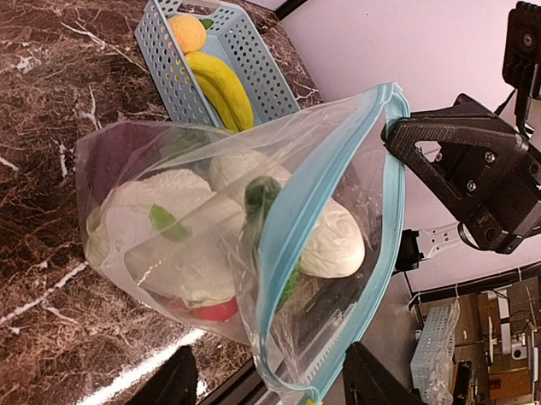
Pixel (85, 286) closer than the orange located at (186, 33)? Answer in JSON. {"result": true}
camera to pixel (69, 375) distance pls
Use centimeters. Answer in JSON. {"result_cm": 19.9}
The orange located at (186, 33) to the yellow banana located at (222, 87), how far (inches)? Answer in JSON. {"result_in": 3.9}
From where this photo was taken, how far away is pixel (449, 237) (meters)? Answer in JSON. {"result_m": 0.508}
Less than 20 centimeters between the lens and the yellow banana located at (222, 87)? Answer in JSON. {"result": false}
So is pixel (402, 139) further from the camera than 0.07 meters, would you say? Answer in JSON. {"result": true}
